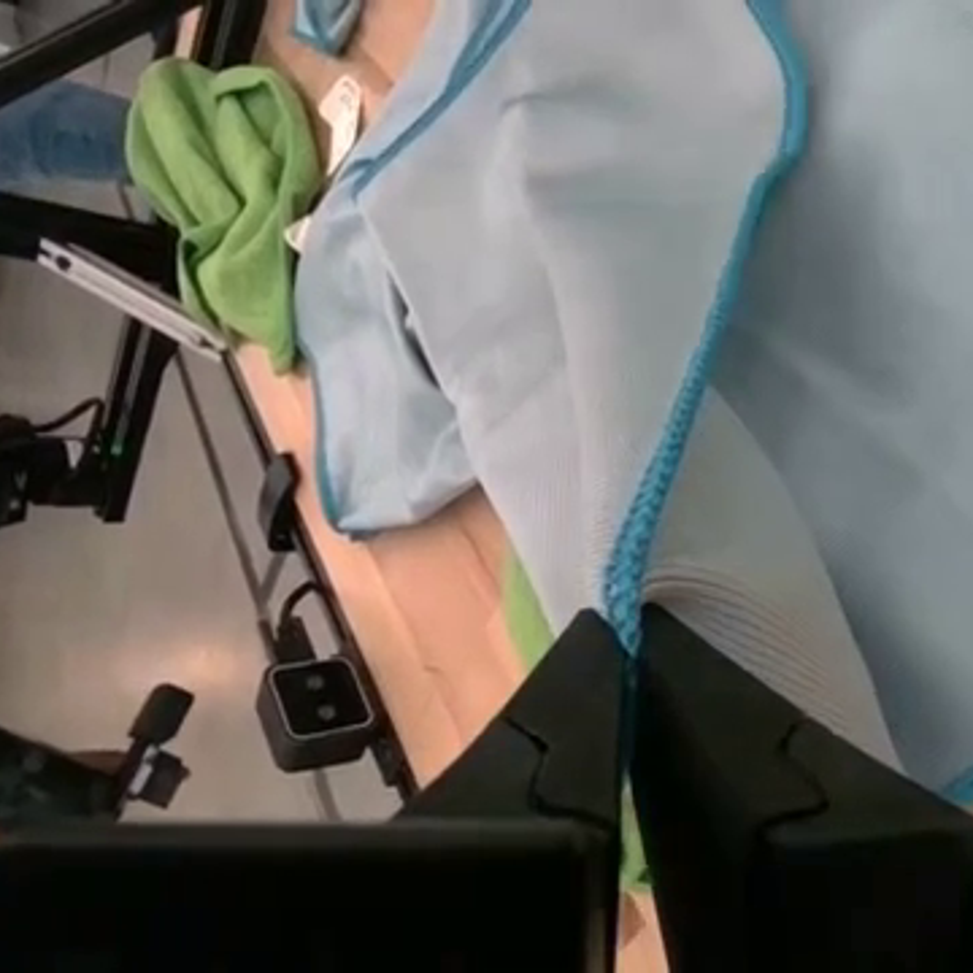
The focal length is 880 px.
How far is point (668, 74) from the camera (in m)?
0.286
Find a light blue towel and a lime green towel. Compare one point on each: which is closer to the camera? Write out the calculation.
Light blue towel: pixel (841, 320), depth: about 23.0 cm
Lime green towel: pixel (217, 133), depth: about 56.1 cm
Comparison: 23.0 < 56.1
Closer: light blue towel
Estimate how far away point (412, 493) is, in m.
0.393
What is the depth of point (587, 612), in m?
0.102
